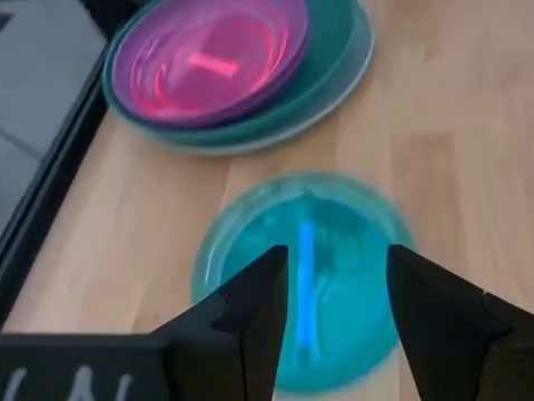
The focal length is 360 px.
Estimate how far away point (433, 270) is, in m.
0.087
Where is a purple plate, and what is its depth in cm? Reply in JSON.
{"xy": [208, 51], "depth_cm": 35.4}
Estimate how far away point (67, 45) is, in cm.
207.1
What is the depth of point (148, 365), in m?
0.035
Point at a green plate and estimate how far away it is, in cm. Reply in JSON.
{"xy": [319, 202], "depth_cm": 28.5}
